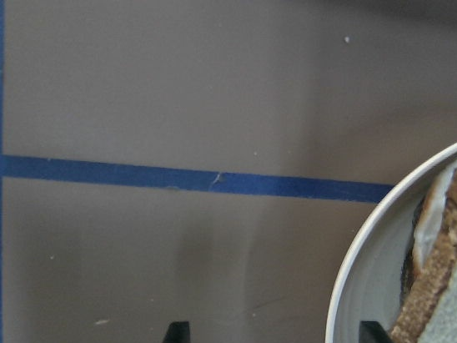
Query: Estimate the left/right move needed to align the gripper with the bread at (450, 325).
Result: Right 76 mm
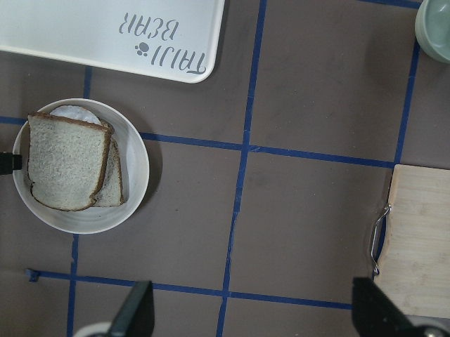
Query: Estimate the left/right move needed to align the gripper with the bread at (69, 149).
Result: Left 231 mm
